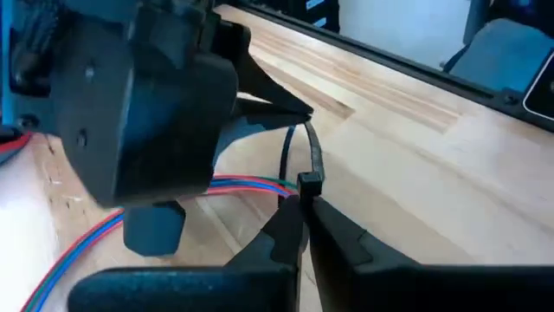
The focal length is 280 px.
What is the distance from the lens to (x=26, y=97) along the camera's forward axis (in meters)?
0.10

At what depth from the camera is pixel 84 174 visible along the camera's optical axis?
8.1 centimetres

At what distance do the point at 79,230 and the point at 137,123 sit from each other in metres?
0.18

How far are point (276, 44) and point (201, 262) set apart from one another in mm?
251

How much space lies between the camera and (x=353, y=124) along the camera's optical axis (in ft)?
0.72

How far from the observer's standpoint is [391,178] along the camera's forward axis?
18.4 centimetres

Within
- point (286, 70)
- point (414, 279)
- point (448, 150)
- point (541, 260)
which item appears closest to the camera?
point (414, 279)

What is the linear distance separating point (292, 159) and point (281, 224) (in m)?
0.13

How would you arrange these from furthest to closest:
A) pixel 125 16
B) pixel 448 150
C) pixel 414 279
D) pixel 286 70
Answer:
pixel 286 70 > pixel 448 150 > pixel 125 16 > pixel 414 279

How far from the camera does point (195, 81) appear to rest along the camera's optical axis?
0.08m

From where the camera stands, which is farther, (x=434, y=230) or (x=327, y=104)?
(x=327, y=104)

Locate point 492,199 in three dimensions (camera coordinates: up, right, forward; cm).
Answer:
(-2.4, 12.5, 16.3)

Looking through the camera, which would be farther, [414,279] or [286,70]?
[286,70]

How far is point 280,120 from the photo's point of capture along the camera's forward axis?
0.18 meters

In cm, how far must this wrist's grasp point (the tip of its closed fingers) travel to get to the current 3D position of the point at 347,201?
7.9

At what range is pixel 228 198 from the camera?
19.9 cm

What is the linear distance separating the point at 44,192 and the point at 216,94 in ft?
0.80

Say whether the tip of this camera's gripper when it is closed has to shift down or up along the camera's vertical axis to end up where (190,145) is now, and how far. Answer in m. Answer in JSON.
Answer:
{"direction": "up", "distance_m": 0.023}

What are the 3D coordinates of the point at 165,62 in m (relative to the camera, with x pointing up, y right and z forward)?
(0.026, -0.031, 0.077)

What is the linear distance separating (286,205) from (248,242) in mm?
91

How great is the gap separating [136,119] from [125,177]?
0.02 meters

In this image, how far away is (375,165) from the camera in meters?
0.19

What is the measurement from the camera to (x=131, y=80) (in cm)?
7.0

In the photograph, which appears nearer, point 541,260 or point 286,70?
point 541,260

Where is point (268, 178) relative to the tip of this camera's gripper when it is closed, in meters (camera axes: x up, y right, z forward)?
(0.004, -0.018, 0.093)

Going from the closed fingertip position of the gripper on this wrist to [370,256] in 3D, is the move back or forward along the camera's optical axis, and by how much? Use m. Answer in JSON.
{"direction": "back", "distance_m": 0.048}

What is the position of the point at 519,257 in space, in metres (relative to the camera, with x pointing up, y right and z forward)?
(-0.052, 0.125, 0.144)
